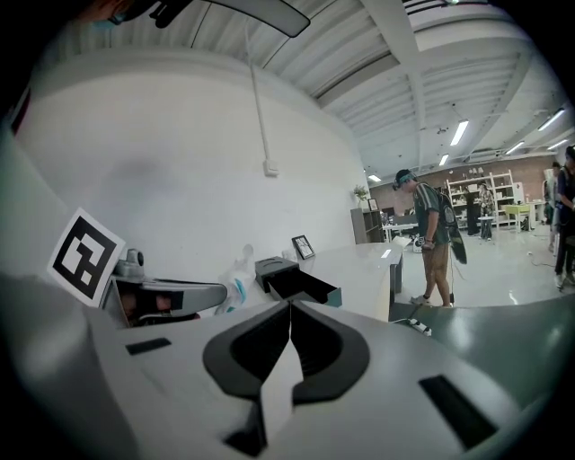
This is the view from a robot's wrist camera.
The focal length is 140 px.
| nearer to lens (the point at 390,129 / the point at 170,187) | The point at 170,187. |
| the wad at 236,274 to the point at 225,162 dist | 650 mm. |
| less depth (the point at 389,198 vs the wad at 236,274) | The wad at 236,274. |
| the point at 225,162 depth | 608 mm. |
| straight-line distance the point at 249,110 to the point at 390,129 | 2946 mm. |
| distance camera to the point at 249,110 | 713 mm. |
| the point at 167,258/the point at 400,272 farther from lens | The point at 400,272. |
